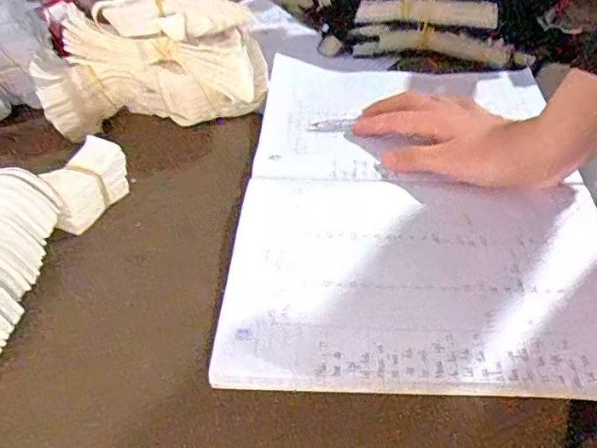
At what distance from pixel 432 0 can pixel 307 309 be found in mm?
351

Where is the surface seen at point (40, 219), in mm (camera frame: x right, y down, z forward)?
(-170, -2, 355)

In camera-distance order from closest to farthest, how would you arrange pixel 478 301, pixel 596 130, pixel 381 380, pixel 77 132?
pixel 381 380 → pixel 478 301 → pixel 596 130 → pixel 77 132

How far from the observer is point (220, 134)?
0.479 m

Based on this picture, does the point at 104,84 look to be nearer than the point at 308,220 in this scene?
No

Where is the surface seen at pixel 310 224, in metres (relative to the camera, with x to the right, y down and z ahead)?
(0.009, 0.001, 0.364)

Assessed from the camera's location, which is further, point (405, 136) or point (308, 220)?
point (405, 136)

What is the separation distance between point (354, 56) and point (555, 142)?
262mm

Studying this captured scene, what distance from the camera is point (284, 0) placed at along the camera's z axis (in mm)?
650

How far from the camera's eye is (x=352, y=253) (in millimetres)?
342

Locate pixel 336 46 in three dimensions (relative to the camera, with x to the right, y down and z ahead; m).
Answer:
(0.040, -0.184, 0.551)

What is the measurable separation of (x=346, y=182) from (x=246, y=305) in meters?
0.134

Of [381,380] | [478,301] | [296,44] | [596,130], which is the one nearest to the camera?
[381,380]

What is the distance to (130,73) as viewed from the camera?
0.463 metres

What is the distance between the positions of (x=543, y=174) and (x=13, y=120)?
0.447 metres

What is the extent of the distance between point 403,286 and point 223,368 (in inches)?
4.78

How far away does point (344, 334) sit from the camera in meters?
0.303

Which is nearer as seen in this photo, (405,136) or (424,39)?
(405,136)

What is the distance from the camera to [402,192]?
0.386 meters

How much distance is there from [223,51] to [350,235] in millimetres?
192

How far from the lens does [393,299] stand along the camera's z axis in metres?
0.320

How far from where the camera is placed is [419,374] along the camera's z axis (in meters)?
0.282

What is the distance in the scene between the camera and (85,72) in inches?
17.90
